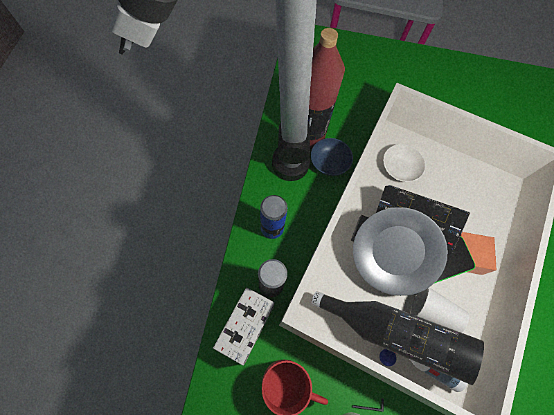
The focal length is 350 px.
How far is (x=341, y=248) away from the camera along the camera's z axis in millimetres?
796

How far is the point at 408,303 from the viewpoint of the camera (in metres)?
0.76

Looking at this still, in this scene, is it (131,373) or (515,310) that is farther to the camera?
(131,373)

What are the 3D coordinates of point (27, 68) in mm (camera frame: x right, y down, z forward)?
(-1254, -701, 1776)

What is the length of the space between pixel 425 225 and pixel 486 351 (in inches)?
10.95

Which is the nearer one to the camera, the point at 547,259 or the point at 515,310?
the point at 515,310

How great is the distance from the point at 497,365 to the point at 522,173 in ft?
1.56

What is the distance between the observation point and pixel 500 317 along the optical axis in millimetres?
706

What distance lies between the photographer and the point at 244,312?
0.67 meters

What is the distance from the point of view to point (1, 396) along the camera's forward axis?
124.5 centimetres

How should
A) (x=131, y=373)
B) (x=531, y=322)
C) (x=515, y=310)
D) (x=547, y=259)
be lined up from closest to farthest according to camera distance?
1. (x=515, y=310)
2. (x=531, y=322)
3. (x=547, y=259)
4. (x=131, y=373)

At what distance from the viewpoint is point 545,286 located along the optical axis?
0.79 meters

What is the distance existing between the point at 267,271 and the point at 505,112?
0.80 meters

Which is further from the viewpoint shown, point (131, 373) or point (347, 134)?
point (131, 373)

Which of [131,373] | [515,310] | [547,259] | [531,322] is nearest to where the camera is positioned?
[515,310]

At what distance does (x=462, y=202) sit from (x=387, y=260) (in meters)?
0.28

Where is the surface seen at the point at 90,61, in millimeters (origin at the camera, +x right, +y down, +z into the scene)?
(-953, -745, 1806)

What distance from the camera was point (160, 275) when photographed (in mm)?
1421

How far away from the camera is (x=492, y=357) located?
669 millimetres

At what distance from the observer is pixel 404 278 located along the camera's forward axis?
0.71m

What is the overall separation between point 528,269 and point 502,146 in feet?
0.97

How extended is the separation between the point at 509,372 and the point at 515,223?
14.16 inches

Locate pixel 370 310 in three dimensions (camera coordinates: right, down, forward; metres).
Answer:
(0.172, 0.189, 0.651)
